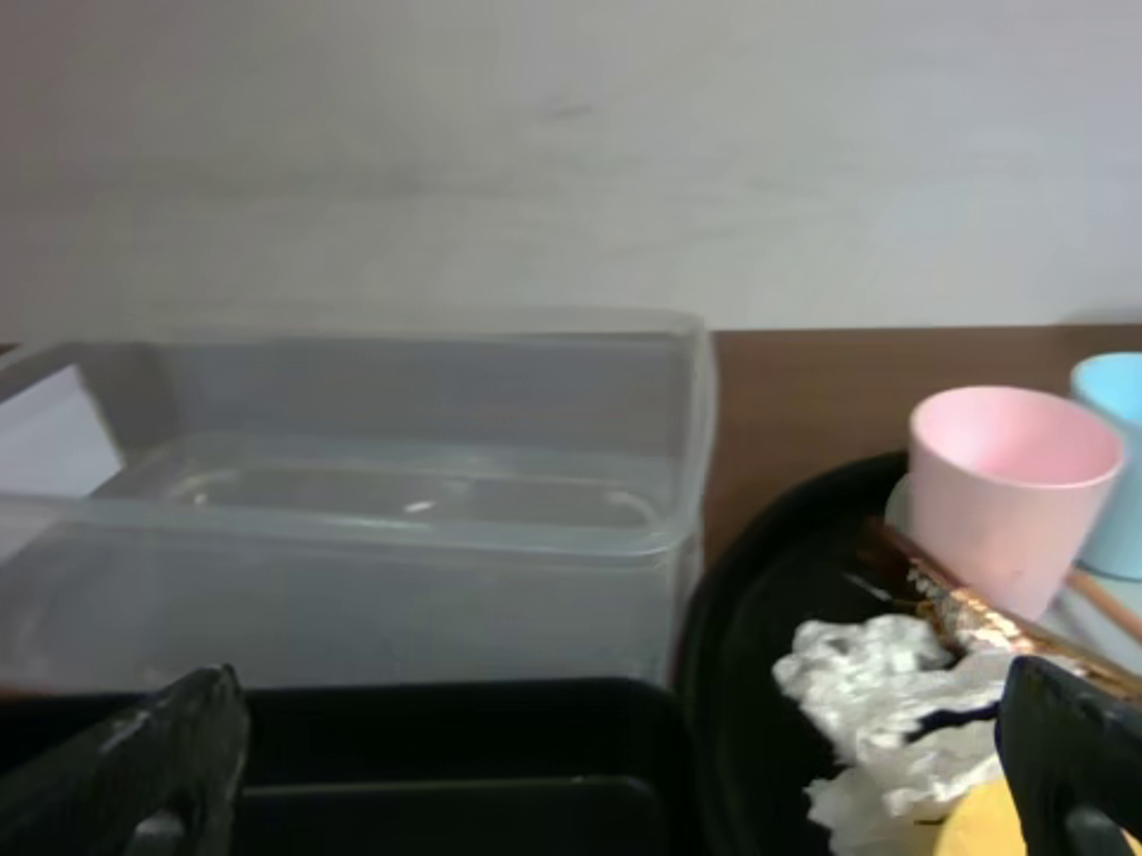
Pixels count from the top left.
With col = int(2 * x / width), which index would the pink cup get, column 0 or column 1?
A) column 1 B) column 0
A
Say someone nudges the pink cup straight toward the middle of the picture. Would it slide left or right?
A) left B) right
A
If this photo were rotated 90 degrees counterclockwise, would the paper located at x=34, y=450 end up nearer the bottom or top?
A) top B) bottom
B
